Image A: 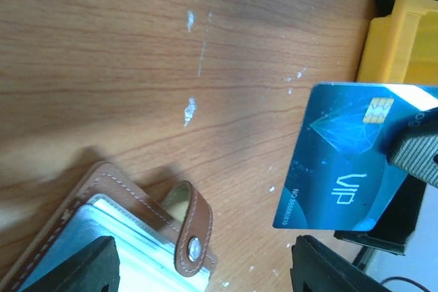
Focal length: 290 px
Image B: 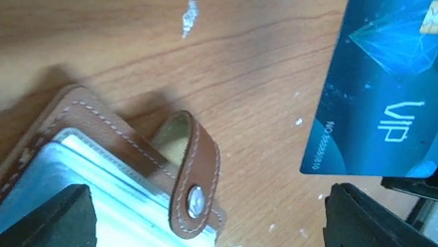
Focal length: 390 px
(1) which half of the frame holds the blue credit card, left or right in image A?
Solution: Right.
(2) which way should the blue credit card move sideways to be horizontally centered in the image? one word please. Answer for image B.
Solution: Left.
